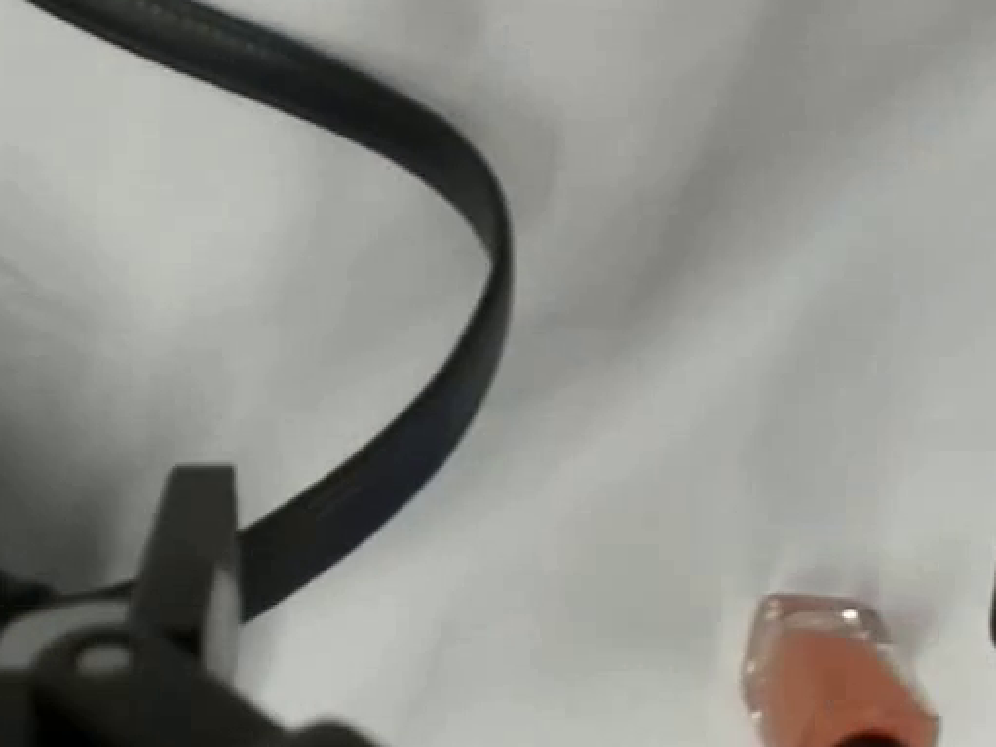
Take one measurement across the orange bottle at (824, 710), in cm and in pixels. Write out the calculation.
Physical size ~ 4.1 cm
Edge pixels: (749, 710), (932, 710)
Size in pixels = 932 - 749 = 183 px
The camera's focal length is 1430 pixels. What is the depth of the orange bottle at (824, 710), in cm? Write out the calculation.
Distance = focal length * physical size / size in pixels = 1430 * 4.1 / 183 = 32.0 cm
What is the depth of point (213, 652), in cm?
13.0
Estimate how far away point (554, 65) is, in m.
0.285
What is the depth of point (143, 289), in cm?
30.4
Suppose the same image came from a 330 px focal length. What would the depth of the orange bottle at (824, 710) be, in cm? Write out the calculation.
Distance = focal length * physical size / size in pixels = 330 * 4.1 / 183 = 7.4 cm
